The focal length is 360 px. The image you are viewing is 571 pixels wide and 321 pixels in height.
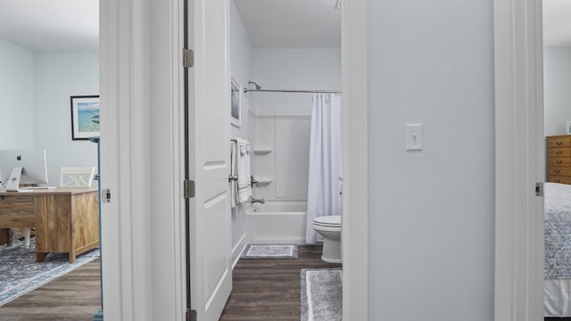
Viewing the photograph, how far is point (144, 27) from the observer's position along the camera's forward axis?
1.49 m

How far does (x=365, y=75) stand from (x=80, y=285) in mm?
2764

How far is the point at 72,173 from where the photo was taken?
467 cm

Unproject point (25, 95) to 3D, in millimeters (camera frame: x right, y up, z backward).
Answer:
(-3694, 919, -5098)

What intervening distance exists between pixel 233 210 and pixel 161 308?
184cm

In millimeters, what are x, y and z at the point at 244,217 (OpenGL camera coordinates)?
(-453, -632, -4004)

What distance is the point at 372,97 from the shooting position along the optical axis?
138 cm

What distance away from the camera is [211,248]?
2.00 m

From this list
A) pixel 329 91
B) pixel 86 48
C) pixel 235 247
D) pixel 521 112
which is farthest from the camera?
pixel 86 48

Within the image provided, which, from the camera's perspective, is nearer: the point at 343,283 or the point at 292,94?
the point at 343,283

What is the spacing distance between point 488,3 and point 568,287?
66.9 inches

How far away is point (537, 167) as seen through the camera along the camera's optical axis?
50.7 inches

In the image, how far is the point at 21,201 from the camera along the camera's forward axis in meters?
3.48

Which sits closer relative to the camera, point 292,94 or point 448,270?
point 448,270

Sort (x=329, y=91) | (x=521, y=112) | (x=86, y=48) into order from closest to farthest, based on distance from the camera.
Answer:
(x=521, y=112), (x=329, y=91), (x=86, y=48)

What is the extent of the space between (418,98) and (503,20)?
402mm

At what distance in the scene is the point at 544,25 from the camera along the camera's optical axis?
4230mm

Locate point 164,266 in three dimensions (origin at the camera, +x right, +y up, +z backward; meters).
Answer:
(-0.52, -0.45, -1.54)

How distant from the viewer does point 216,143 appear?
83.0 inches

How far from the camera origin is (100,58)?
1.42 metres

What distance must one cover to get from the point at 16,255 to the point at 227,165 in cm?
297

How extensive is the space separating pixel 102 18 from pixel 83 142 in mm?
4454

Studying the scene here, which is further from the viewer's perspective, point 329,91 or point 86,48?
point 86,48
